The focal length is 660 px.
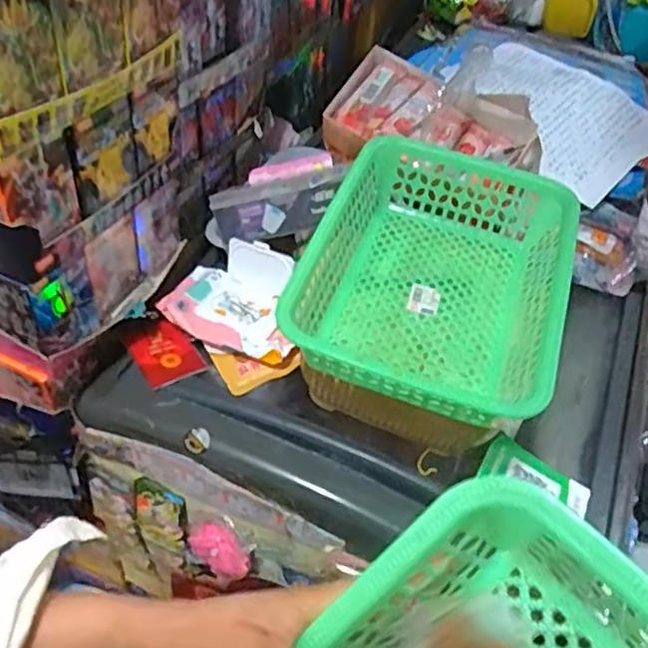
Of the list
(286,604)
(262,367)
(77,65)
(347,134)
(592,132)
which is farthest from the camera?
(592,132)

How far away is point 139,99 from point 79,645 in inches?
17.50

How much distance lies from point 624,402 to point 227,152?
0.577 meters

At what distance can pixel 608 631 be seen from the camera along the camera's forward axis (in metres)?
0.318

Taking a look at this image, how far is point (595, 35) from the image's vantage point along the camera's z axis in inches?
52.32

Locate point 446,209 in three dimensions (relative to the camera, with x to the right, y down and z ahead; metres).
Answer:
(0.134, -0.125, 0.721)

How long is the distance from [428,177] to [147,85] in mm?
306

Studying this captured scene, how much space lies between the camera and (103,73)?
0.527 m

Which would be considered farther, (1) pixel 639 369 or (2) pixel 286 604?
(1) pixel 639 369

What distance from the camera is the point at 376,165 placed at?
27.15 inches

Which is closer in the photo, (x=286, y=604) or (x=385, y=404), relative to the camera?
(x=286, y=604)

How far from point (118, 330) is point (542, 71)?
724 mm

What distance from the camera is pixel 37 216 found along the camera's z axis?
530 mm

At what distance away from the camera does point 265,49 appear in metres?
0.794

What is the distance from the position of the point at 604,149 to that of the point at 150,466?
0.716 m

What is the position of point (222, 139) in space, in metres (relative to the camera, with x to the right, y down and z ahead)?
(-0.126, -0.231, 0.824)

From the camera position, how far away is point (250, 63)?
0.779m

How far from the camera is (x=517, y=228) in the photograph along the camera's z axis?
0.709 metres

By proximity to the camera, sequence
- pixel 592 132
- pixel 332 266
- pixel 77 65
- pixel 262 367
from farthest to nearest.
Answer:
1. pixel 592 132
2. pixel 262 367
3. pixel 332 266
4. pixel 77 65

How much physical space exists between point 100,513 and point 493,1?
48.09 inches

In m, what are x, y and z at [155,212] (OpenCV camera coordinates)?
(-0.178, -0.117, 0.696)

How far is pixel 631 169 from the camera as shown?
2.898 ft

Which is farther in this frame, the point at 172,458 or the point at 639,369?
the point at 639,369
